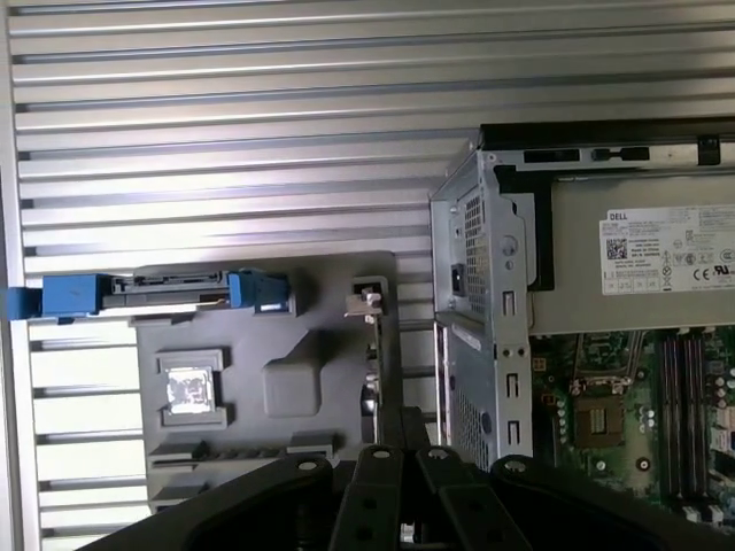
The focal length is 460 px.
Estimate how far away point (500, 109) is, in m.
0.377
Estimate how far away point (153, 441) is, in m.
0.370
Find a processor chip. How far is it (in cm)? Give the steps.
Location: (190, 387)
Edge pixels: (167, 390), (213, 390)
Size in pixels = 213 - 167 = 46 px
Actual size ≈ 3.6 cm
Distance = focal length × actual size / size in pixels = 460 × 3.6 / 46 = 36.0 cm
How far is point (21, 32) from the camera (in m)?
0.373
